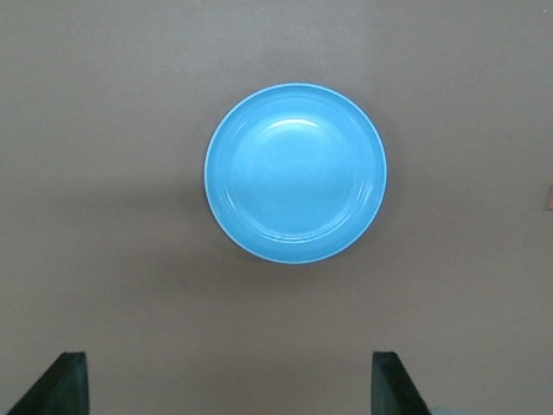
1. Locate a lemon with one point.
Not visible.
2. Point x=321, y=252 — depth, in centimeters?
54.6
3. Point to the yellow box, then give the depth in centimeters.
Not in this picture.
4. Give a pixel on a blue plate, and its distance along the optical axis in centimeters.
x=294, y=171, 53.7 cm
